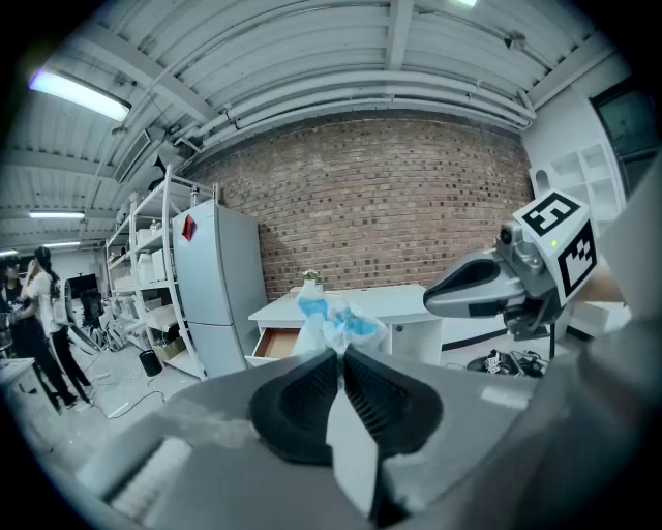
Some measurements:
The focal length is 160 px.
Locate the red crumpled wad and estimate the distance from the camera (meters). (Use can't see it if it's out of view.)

can't see it

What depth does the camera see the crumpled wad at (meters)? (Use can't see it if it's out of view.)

That's 0.10m.

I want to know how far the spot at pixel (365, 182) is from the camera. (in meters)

That's 1.23m.

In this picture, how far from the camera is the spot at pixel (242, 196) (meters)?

I'd say 1.38m.

